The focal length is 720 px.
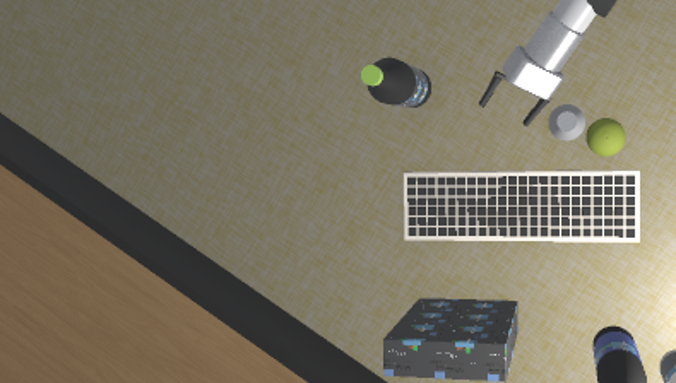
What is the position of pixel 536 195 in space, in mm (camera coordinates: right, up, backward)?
(364, -8, -1289)

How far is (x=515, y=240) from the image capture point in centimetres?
130.6

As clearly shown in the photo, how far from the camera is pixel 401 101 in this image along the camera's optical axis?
3.920ft

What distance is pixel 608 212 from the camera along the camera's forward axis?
49.17 inches

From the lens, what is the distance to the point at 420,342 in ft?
3.59

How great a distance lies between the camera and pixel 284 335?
4.647 feet

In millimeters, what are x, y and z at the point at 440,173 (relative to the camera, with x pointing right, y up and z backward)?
(194, 34, -1340)

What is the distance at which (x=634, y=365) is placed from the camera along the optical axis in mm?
1085

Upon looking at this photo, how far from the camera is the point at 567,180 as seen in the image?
1267mm

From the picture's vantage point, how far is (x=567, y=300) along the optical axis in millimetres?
1299

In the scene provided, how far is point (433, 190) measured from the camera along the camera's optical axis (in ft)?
4.41

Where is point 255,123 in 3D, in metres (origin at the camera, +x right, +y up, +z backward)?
(-0.160, 0.135, -1.461)
